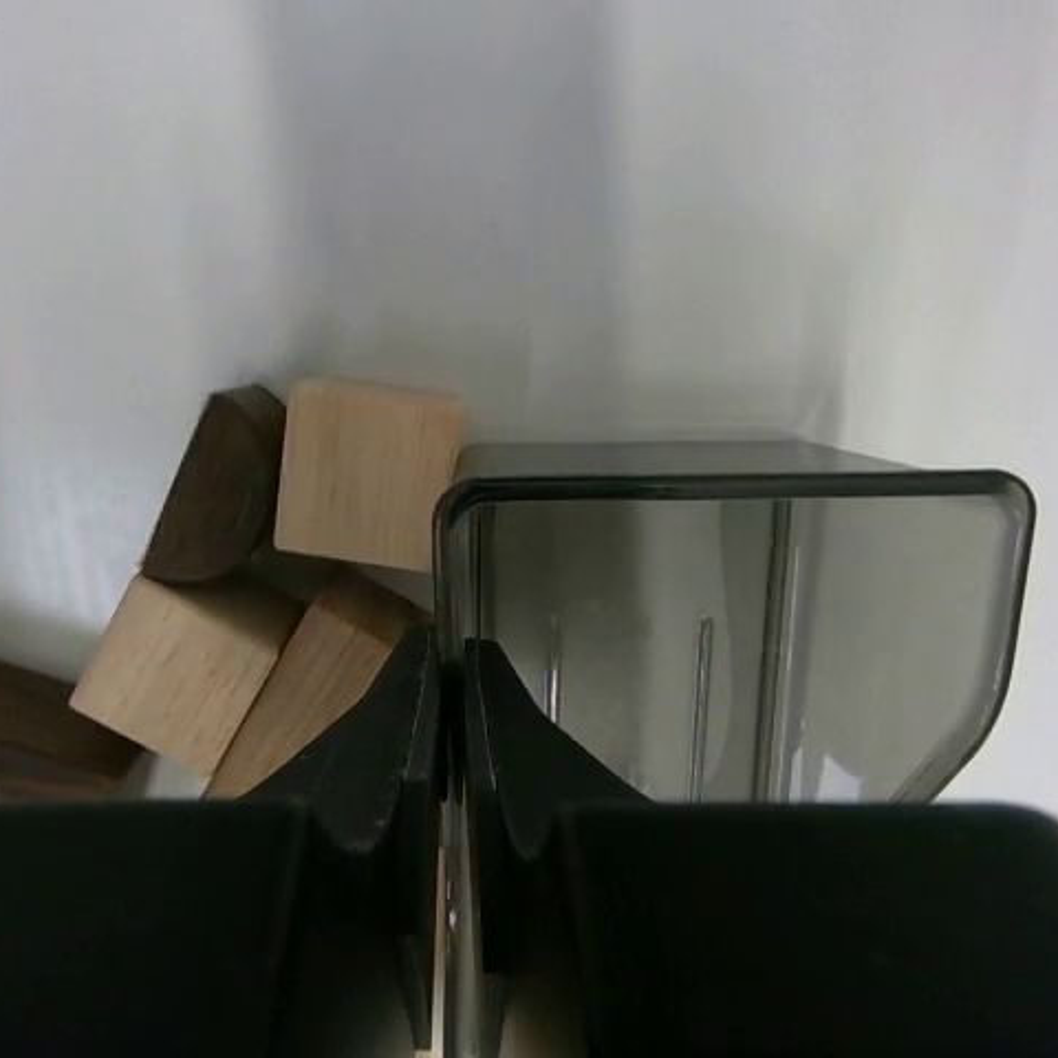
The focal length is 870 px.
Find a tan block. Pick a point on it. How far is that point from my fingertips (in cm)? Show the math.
Where the fingertips would meet: at (444, 666), depth ~ 14.9 cm
Tan block: at (184, 662), depth ~ 15.7 cm
Ahead = object depth - fingertip depth = 15.7 - 14.9 = 0.8 cm
Right of the fingertips ~ -4.8 cm
Down from the fingertips ~ 0.1 cm
Distance = sqrt(ahead**2 + right**2 + down**2) = sqrt(0.8**2 + (-4.8)**2 + 0.1**2) = 4.9 cm
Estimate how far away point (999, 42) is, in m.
0.158
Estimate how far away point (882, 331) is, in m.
0.170
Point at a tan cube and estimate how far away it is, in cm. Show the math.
Pixel: (369, 450)
Edge pixels: (355, 561), (380, 387)
Span in pixels = sqrt((380 - 355)**2 + (561 - 387)**2) = 176 px
Actual span ~ 3.1 cm
Depth = focal length * actual span / span in pixels = 870 * 3.1 / 176 = 15.3 cm
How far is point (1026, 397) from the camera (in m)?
0.172
